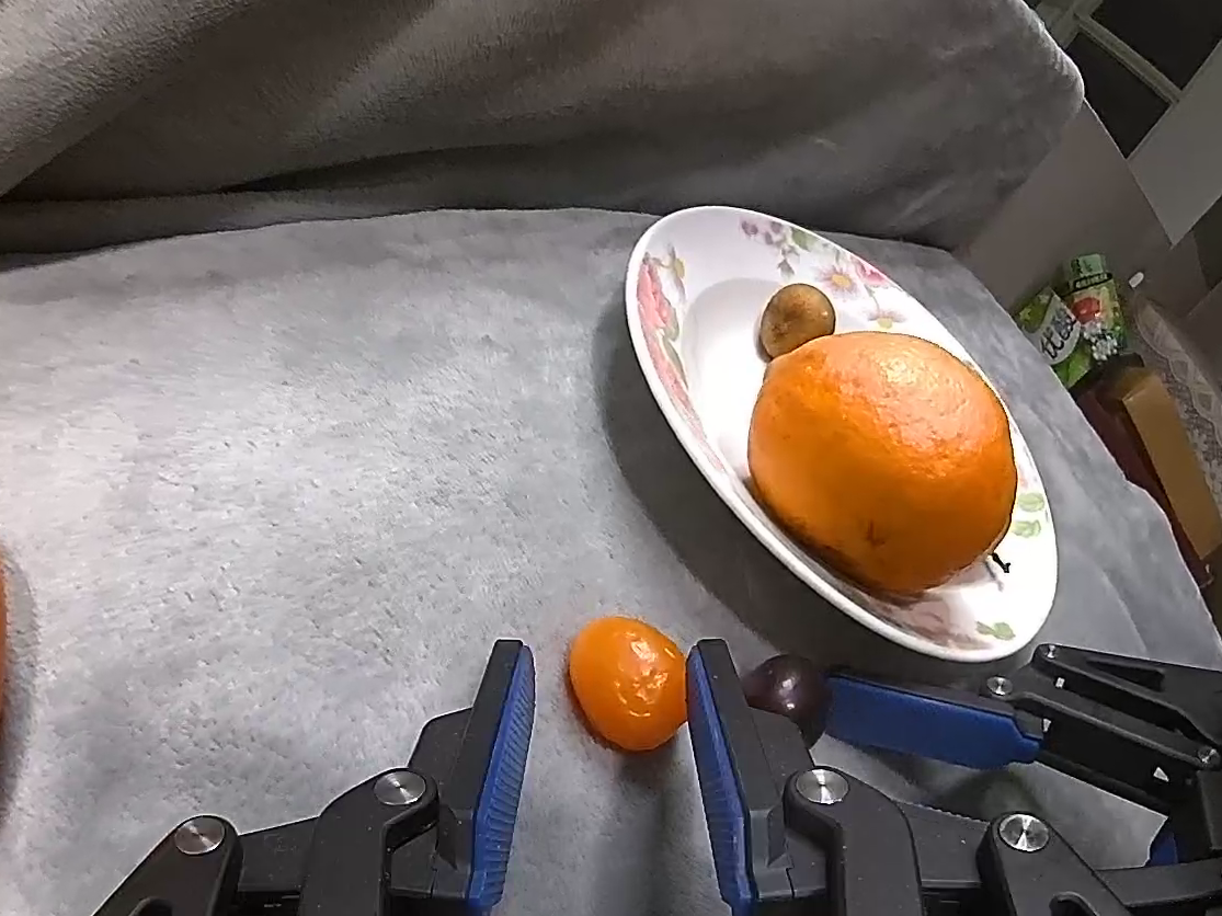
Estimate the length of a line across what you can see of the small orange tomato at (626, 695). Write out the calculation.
Physical size ~ 2.6 cm
Opposite edges: (626, 618), (626, 750)
Apparent size = 750 - 618 = 132 px
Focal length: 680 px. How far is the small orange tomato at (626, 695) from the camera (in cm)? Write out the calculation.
Depth = focal length * physical size / apparent size = 680 * 2.6 / 132 = 13.4 cm
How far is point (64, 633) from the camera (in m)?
0.093
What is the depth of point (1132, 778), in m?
0.115
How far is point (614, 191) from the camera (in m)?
0.257
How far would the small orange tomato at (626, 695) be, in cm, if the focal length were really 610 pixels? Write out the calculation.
Depth = focal length * physical size / apparent size = 610 * 2.6 / 132 = 12.0 cm
